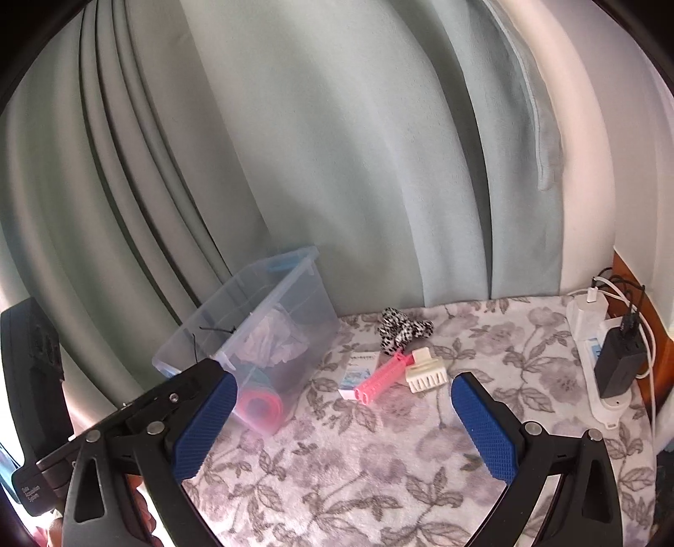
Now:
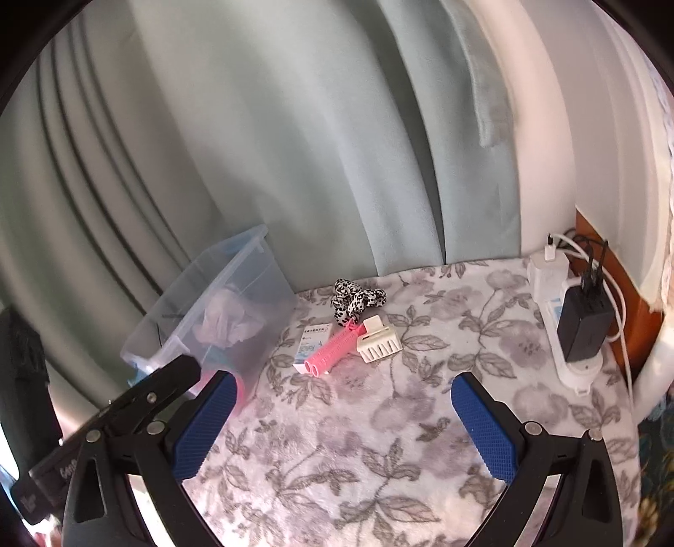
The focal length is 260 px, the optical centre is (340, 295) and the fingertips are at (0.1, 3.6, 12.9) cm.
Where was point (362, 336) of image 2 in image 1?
[410, 366]
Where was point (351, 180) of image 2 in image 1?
[410, 212]
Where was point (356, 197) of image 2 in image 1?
[414, 228]
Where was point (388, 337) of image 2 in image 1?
[437, 369]
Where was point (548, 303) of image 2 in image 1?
[585, 342]
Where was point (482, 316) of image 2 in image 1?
[525, 352]
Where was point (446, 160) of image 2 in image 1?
[502, 198]
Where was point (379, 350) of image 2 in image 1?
[427, 381]
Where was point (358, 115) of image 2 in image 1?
[424, 148]
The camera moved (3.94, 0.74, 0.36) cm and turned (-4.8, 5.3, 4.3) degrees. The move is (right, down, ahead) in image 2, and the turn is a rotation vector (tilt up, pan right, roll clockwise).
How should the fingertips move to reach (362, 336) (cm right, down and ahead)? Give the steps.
Same point in image 1: (410, 366)
Lens distortion: too large to triangulate
Estimated depth ≈ 34.0 cm
Right of the camera = (x − centre x) × depth ÷ focal length = (362 − 340) × 34.0 ÷ 260 = 2.9 cm
Down from the camera = (y − centre y) × depth ÷ focal length = (336 − 295) × 34.0 ÷ 260 = 5.4 cm
From the fingertips = (right, down, depth) − fingertips = (2.9, 5.4, 34.0) − (0.1, 3.6, 12.9) = (2.8, 1.8, 21.1) cm
Would the fingertips close on that exact spot? no
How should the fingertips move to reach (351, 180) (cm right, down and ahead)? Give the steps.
Same point in image 1: (410, 212)
Lens distortion: too large to triangulate
Estimated depth ≈ 31.2 cm
Right of the camera ≈ 1.3 cm
Down from the camera ≈ -14.9 cm
From the fingertips = (right, down, depth) − fingertips = (1.3, -14.9, 31.2) − (0.1, 3.6, 12.9) = (1.2, -18.5, 18.3) cm
Would the fingertips close on that exact spot? no
